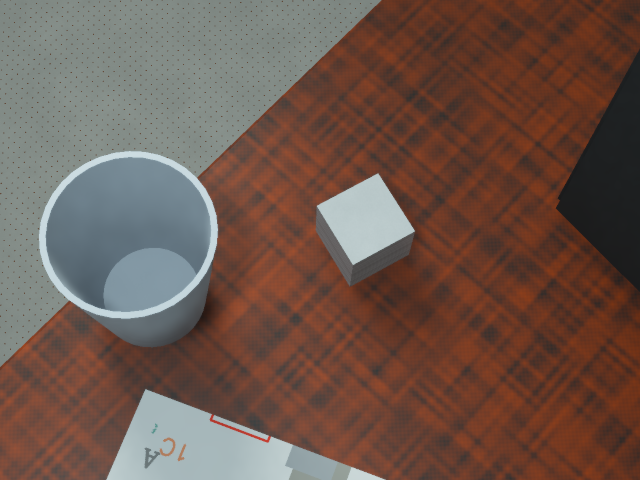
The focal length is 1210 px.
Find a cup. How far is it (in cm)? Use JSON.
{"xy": [132, 245], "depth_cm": 63.8}
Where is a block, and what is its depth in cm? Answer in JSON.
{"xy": [364, 229], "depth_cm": 61.6}
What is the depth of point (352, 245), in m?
0.613
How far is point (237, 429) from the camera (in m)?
0.592
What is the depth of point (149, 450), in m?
0.588
